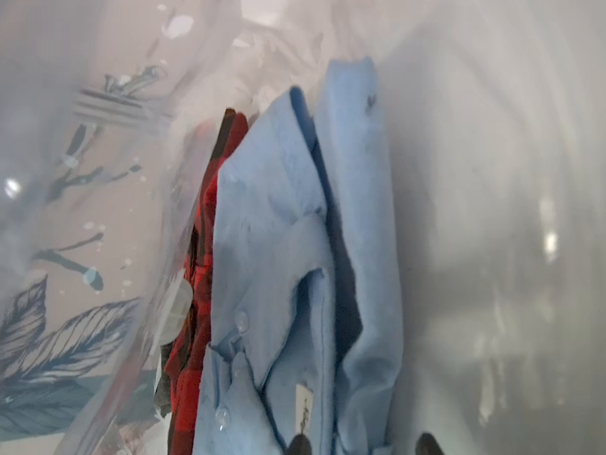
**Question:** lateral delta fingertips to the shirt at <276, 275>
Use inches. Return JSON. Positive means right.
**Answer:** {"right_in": -1.3}

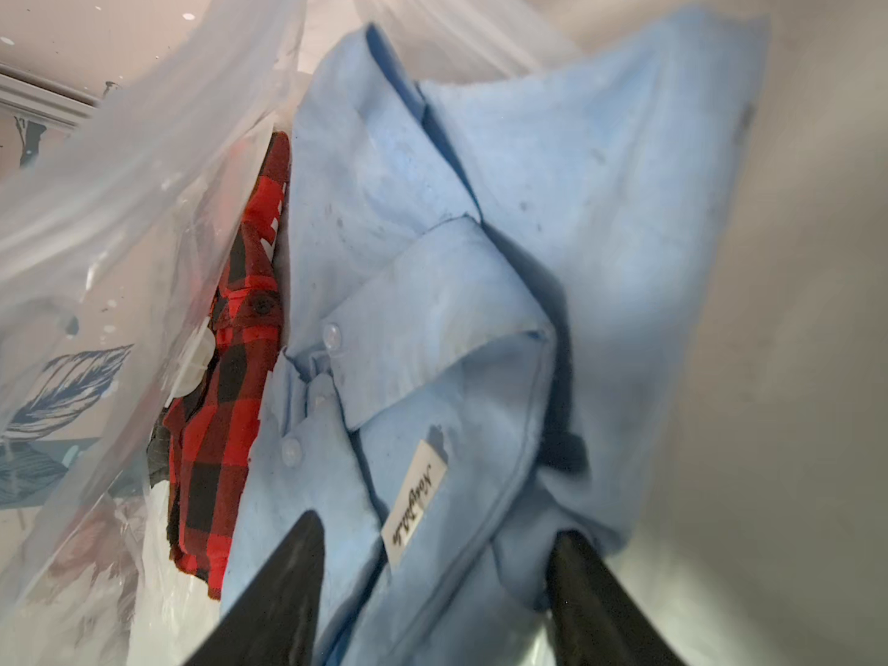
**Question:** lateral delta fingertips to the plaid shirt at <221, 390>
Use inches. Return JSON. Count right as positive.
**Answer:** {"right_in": -5.7}

